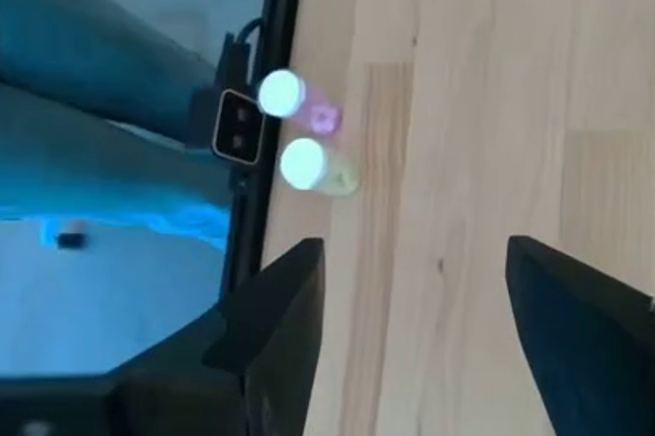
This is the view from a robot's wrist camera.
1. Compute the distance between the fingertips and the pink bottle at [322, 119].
Roughly 24.9 cm
